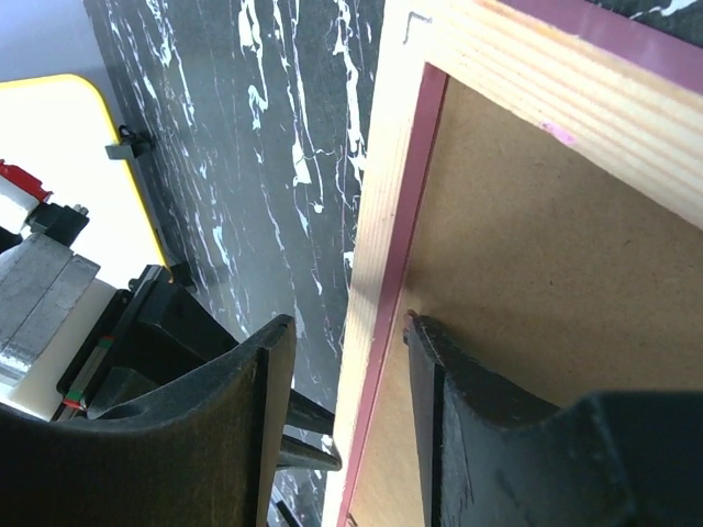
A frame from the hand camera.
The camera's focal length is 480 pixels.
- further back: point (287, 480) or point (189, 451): point (287, 480)
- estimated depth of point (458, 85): 9.8 cm
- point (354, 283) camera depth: 16.3 cm
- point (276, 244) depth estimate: 27.0 cm
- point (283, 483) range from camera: 54.3 cm
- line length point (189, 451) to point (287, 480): 50.2 cm
